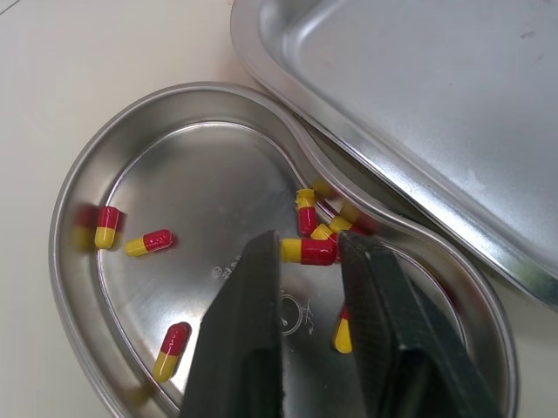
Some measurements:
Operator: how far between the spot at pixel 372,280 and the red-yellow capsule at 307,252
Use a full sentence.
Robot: The direct distance between the spot at pixel 372,280 and the red-yellow capsule at 307,252 works out to 40 millimeters.
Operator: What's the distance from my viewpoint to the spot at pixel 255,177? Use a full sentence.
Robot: Judging by eye, the spot at pixel 255,177 is 155 millimeters from the camera.
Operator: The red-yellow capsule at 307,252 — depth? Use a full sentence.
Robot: Looking through the camera, the red-yellow capsule at 307,252 is about 108 millimeters away.
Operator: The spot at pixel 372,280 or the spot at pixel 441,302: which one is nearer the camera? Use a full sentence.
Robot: Of the spot at pixel 372,280 and the spot at pixel 441,302, the shallower in depth is the spot at pixel 372,280.
